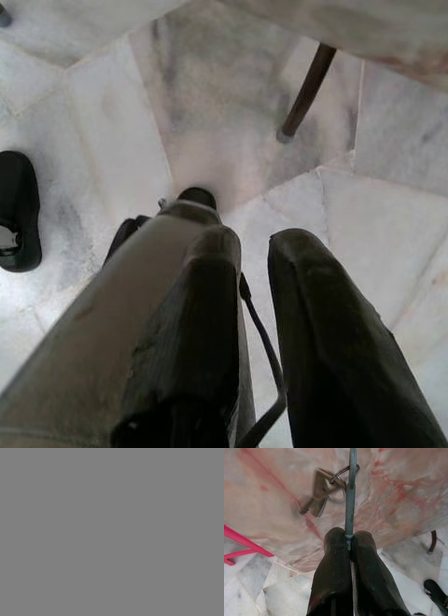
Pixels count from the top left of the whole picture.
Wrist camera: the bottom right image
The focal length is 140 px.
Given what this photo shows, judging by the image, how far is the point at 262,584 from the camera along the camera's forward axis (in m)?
0.897

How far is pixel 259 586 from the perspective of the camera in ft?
2.932

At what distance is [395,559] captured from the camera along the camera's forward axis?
83.7 centimetres

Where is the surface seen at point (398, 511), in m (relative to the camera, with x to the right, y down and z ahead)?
(0.168, -0.053, 0.392)

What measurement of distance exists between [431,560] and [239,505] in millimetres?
920

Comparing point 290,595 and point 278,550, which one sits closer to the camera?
point 278,550

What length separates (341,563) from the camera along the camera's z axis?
0.212ft

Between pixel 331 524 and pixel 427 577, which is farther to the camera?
pixel 427 577

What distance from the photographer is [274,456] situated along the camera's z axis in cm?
17.6

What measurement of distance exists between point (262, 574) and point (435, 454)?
102.2 centimetres

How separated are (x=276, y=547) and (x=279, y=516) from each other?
12.7cm

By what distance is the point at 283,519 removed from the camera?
27.5 centimetres

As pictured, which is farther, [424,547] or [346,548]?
[424,547]

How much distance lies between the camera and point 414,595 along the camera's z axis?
2.449 ft

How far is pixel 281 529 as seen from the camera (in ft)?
0.985

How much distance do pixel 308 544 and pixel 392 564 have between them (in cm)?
60.9

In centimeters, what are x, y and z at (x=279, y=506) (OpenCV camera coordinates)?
(-9.9, -4.2, 24.4)

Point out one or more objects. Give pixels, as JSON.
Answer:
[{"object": "thin metal ring", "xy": [339, 472]}]
